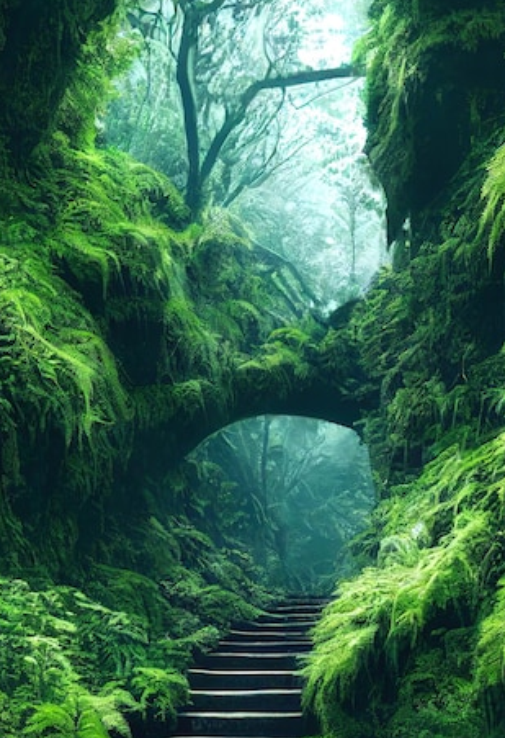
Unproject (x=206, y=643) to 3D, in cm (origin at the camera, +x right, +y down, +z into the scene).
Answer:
(-49, 296, 858)

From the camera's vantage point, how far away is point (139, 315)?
10.3 meters

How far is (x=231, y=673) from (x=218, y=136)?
38.9 feet

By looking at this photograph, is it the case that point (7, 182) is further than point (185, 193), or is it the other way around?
point (185, 193)

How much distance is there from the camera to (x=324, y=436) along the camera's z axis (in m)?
29.9

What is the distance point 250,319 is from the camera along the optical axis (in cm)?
1407

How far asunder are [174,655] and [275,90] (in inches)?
610

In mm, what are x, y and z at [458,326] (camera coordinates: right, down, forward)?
(2241, -456, 8968)

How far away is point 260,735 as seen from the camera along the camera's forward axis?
21.1 feet

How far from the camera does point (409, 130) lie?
10.1 m

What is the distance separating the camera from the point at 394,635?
18.4 ft

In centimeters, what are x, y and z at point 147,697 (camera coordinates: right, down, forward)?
(-85, 266, 642)

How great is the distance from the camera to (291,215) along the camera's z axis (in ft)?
92.3

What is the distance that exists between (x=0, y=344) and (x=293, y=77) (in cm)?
1235

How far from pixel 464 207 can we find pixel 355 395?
367 centimetres

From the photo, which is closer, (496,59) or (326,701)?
(326,701)

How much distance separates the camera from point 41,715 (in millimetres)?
4549

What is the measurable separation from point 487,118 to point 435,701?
6.66 meters

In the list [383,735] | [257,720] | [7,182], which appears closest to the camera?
[383,735]

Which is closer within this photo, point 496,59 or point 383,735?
point 383,735

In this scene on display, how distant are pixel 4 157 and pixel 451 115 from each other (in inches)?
206

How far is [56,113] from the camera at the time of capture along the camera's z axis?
9.92 m

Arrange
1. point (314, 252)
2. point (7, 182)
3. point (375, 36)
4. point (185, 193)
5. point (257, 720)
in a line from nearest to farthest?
point (257, 720)
point (7, 182)
point (375, 36)
point (185, 193)
point (314, 252)
